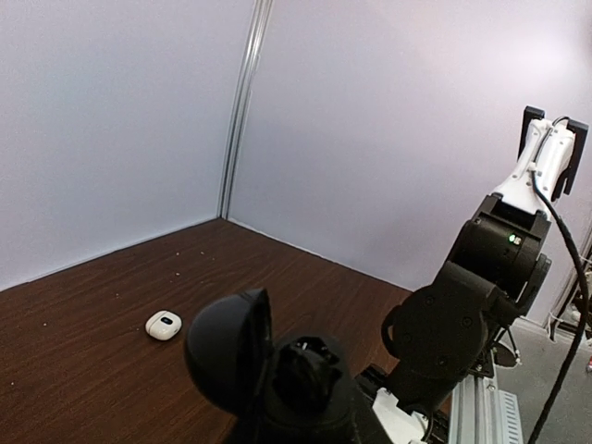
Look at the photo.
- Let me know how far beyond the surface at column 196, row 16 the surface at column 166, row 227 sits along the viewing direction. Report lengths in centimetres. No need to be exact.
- 16 centimetres
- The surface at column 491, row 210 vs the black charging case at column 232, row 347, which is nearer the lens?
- the black charging case at column 232, row 347
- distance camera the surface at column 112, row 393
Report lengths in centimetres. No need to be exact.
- 29 centimetres
